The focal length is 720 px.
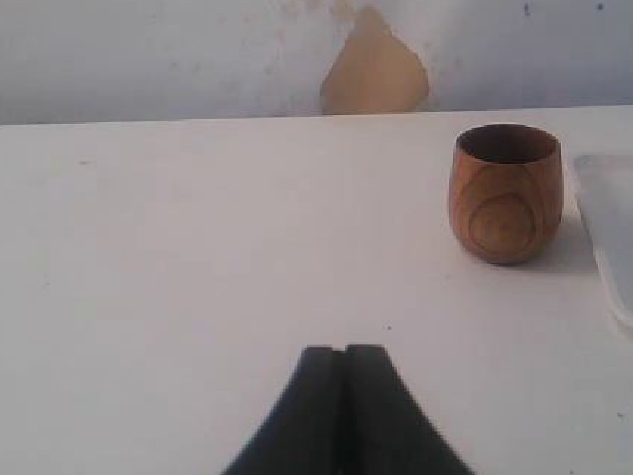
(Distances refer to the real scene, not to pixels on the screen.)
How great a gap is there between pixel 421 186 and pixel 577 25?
0.711 feet

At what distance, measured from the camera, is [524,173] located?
382mm

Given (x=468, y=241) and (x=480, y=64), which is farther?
(x=480, y=64)

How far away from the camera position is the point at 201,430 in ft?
1.041

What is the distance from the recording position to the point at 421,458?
83 millimetres

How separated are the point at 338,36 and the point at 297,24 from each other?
3.6 centimetres

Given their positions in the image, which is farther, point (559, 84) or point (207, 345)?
point (559, 84)

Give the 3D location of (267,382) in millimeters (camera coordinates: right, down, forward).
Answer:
(-22, 66, 339)

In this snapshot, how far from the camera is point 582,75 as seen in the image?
61.2 centimetres

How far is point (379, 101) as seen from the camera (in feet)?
2.090

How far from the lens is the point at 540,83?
618mm

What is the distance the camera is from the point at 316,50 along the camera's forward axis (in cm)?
61.8

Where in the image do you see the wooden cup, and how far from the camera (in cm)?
[506, 191], 38.5 cm

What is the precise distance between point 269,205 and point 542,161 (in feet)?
0.623

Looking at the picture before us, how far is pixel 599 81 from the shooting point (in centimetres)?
61.3

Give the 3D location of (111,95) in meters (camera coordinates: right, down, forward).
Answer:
(-0.185, -0.128, 0.654)

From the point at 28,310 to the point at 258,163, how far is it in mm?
214

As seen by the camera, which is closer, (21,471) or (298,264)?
(21,471)
